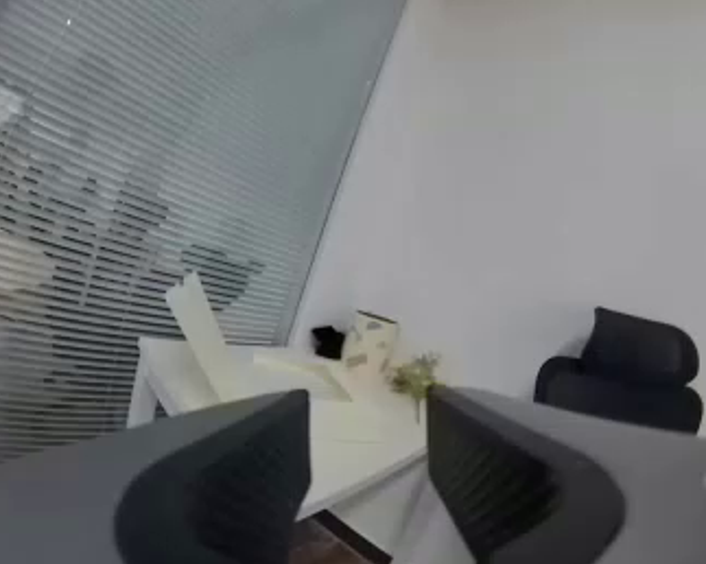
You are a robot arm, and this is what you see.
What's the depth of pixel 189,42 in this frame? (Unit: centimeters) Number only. 61.1
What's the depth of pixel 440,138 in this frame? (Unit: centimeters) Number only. 121.4
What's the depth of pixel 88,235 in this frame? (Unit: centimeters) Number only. 60.0
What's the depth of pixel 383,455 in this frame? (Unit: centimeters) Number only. 59.4
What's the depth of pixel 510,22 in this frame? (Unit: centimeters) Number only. 109.3
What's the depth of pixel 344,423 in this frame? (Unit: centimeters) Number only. 68.0
